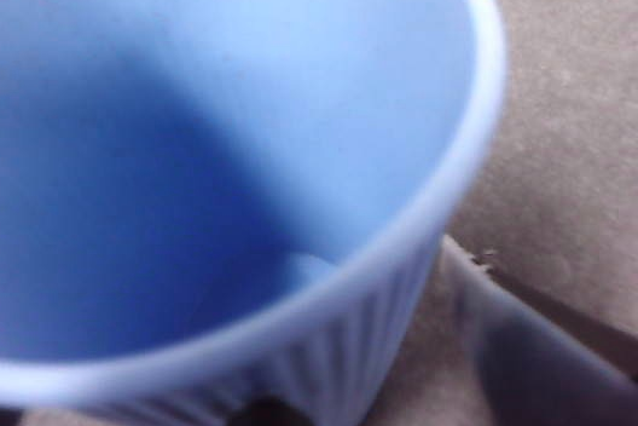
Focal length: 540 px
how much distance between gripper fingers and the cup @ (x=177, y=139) ~3.6 centimetres
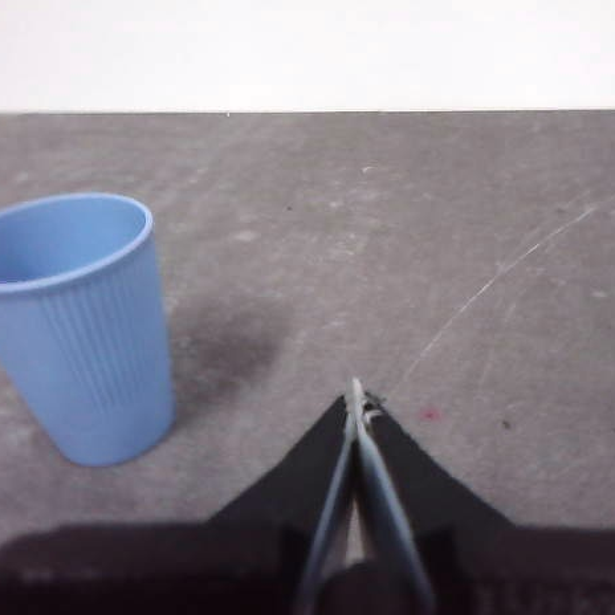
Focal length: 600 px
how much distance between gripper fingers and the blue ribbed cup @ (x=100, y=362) ~15.1 centimetres
